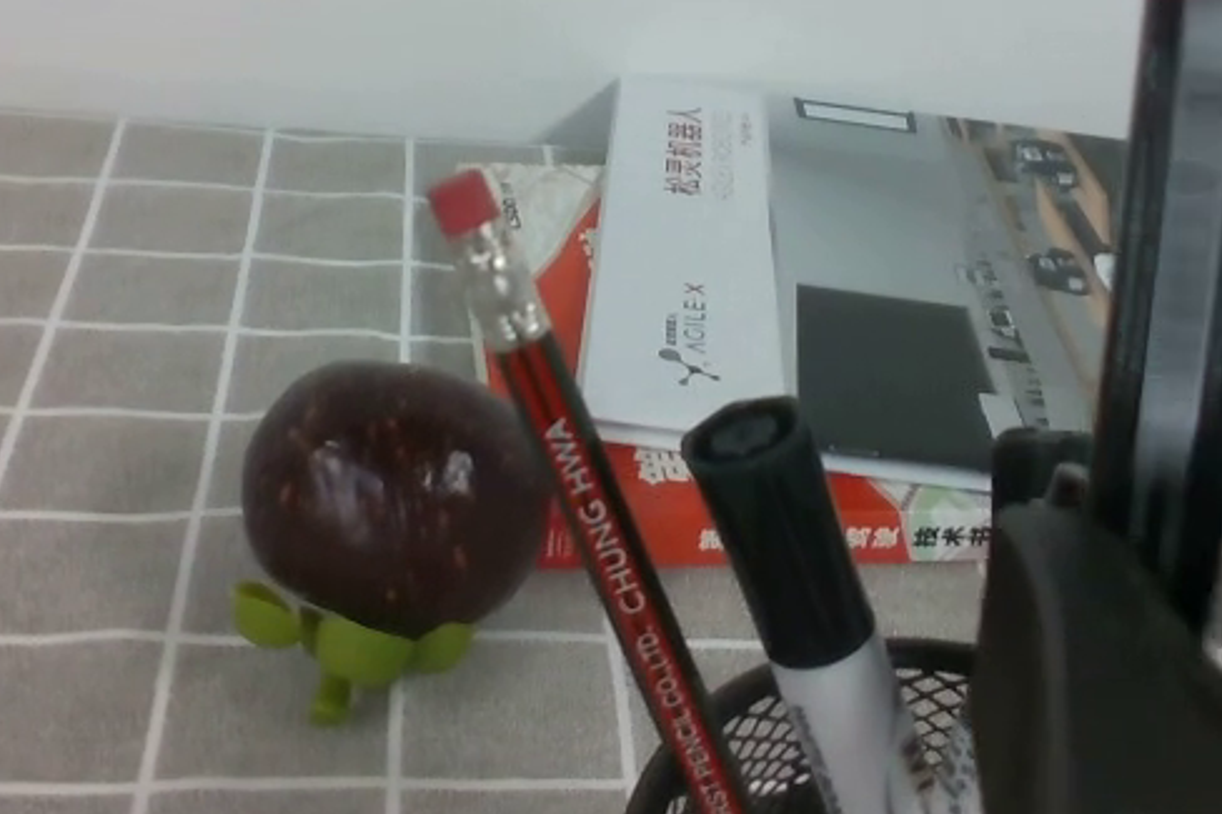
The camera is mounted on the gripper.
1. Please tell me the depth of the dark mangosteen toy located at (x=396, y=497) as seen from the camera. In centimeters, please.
Close to 30.1 centimeters.
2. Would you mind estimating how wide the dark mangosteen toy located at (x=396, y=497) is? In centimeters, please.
Looks like 5.9 centimeters.
